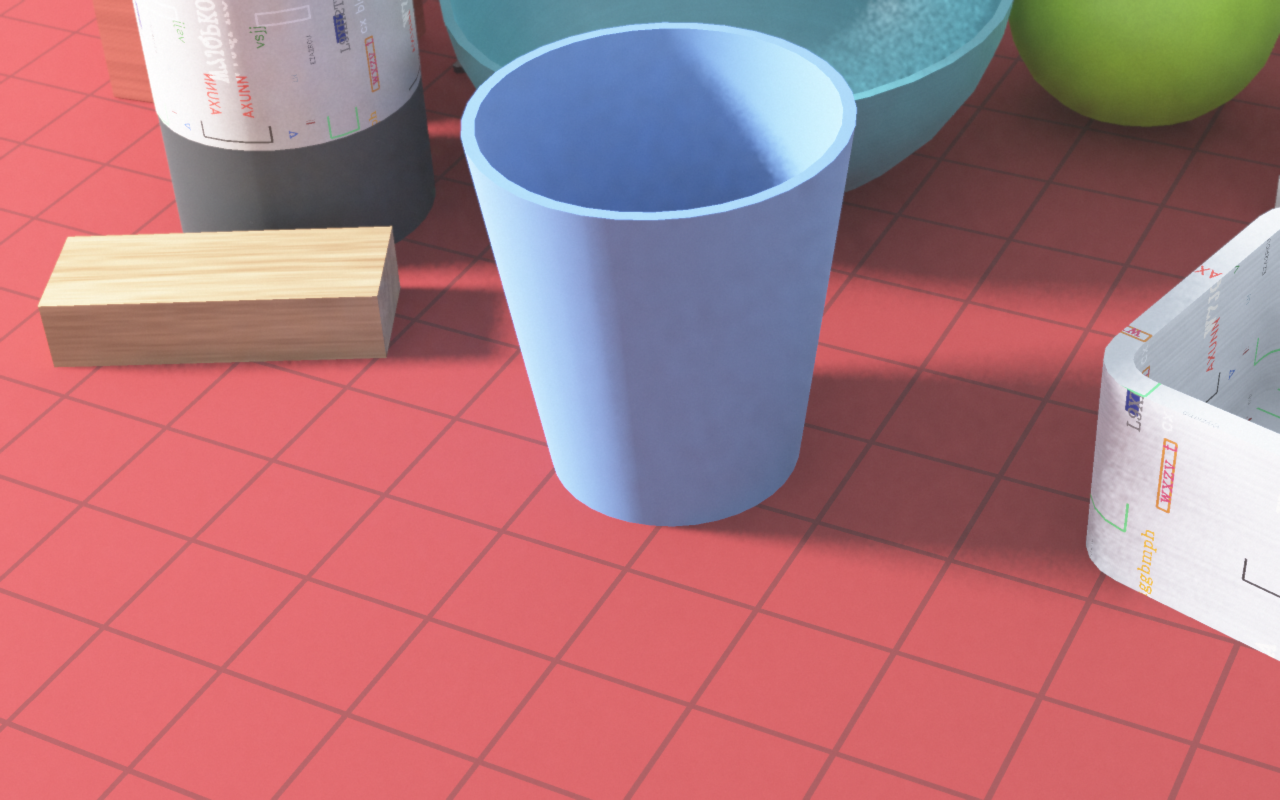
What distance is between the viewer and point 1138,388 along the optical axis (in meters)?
0.462

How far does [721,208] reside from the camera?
451 millimetres

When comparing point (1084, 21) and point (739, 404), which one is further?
point (1084, 21)

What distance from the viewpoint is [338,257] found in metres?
0.582

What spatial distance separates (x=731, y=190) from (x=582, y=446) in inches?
3.01

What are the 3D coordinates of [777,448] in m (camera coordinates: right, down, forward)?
(0.033, 0.012, 0.513)

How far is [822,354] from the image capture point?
0.569m

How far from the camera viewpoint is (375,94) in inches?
23.37

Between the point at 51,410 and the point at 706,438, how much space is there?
0.602 feet

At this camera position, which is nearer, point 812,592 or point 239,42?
point 812,592

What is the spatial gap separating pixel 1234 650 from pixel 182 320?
0.280 metres

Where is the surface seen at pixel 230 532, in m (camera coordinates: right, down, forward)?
(-0.099, 0.032, 0.523)

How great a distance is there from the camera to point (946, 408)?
54.7 cm

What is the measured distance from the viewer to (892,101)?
1.856 feet

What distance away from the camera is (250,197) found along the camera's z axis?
60.0 centimetres

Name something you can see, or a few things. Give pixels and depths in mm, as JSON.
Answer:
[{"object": "cup", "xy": [667, 299], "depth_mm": 464}]

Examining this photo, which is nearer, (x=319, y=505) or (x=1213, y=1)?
(x=319, y=505)

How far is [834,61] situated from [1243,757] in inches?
11.76
